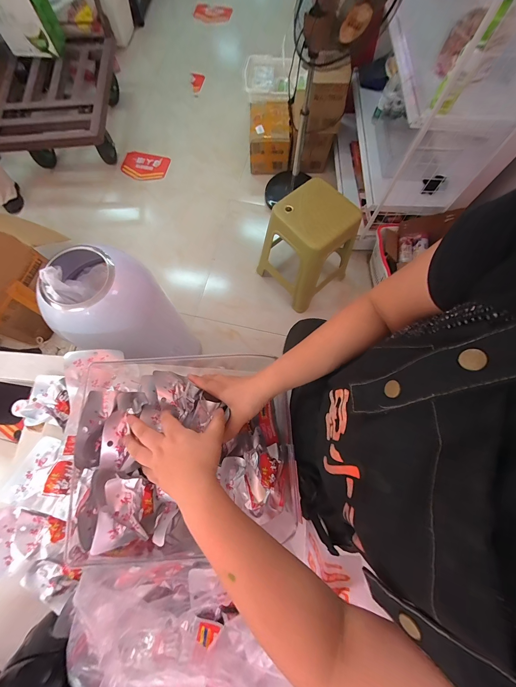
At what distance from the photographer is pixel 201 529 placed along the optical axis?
0.276 metres

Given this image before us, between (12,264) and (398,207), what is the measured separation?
62.01 inches

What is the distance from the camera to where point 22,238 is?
109.9 centimetres

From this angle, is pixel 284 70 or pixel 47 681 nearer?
pixel 47 681

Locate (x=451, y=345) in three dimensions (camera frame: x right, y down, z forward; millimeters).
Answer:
(136, 2, 189)

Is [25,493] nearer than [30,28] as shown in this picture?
Yes

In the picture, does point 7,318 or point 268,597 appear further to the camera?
point 7,318

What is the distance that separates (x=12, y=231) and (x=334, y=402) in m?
1.499

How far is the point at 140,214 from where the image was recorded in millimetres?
1622

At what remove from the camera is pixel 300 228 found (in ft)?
3.203

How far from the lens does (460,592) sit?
15.8cm

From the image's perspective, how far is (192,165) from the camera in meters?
1.653

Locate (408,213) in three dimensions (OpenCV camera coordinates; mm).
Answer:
(650, -562, 1161)

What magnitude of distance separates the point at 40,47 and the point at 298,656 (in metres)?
2.537

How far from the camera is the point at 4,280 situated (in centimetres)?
104.7

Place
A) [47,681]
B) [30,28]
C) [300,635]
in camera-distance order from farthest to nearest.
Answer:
[30,28], [47,681], [300,635]

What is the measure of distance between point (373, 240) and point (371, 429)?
1.310 meters

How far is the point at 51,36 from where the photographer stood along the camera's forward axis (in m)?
1.434

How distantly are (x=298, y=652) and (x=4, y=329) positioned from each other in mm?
1417

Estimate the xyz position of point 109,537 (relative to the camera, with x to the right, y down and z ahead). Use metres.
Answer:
(-0.181, 0.237, 0.327)

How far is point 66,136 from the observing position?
1.425 m

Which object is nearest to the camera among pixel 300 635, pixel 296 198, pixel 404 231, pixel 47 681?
pixel 300 635

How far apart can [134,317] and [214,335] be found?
1.915 feet
